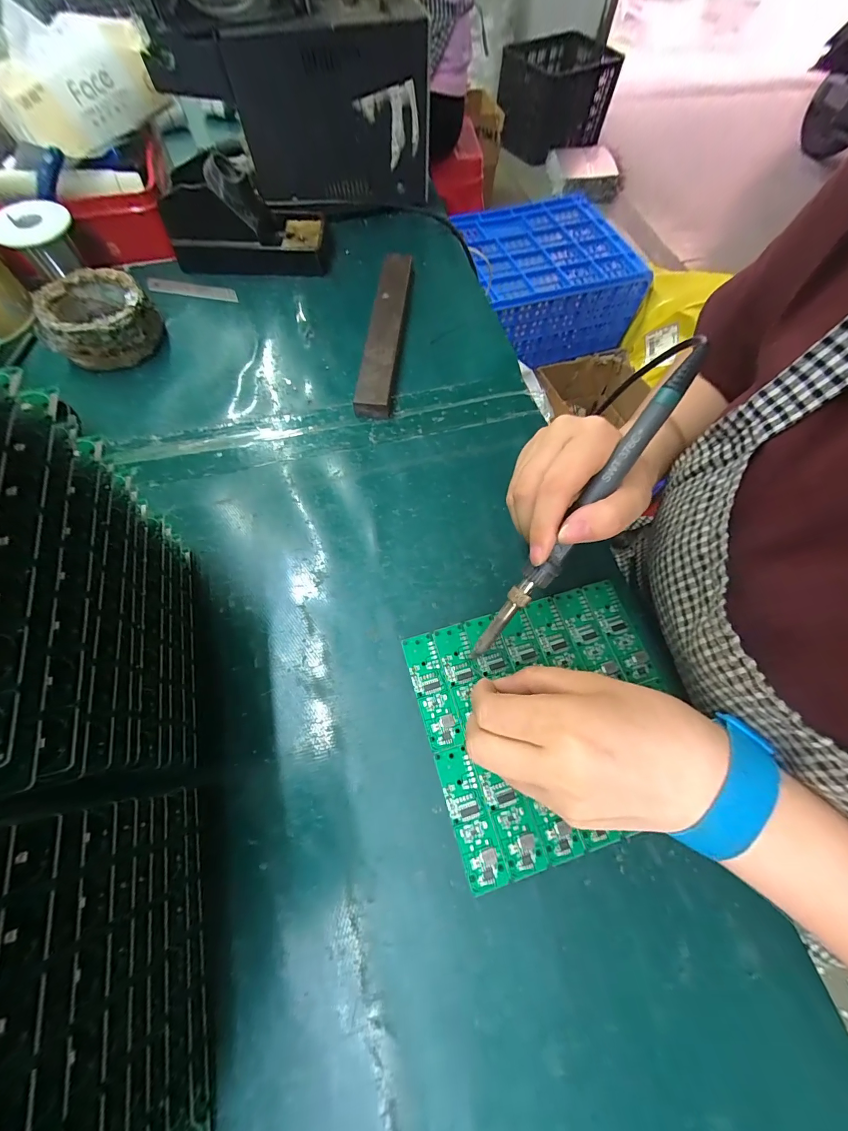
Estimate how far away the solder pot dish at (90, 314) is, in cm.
34.9
